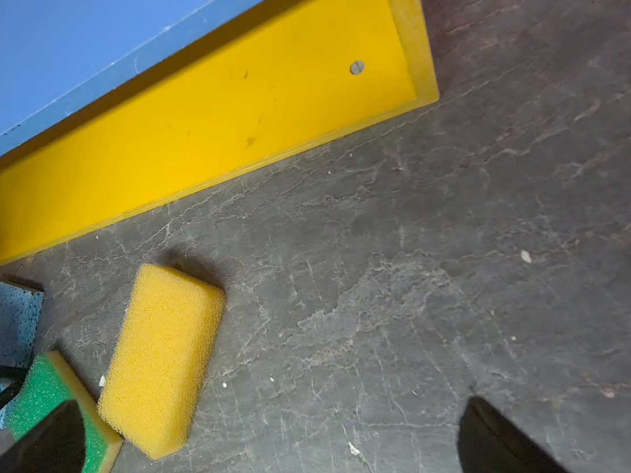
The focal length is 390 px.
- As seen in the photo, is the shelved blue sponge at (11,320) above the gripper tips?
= yes
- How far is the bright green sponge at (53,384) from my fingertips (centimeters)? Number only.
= 31.0
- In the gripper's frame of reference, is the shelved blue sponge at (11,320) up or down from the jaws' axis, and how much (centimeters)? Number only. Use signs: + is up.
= -18.7
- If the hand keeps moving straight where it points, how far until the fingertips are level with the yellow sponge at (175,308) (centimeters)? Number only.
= 15.3
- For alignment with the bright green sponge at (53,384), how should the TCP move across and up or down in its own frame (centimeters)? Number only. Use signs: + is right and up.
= [-18.3, -18.5]
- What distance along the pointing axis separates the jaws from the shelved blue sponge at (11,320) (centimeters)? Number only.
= 24.3
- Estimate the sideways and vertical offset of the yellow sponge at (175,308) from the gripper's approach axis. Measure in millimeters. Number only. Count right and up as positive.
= [-66, -95]
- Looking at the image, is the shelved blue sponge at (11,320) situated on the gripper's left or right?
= left
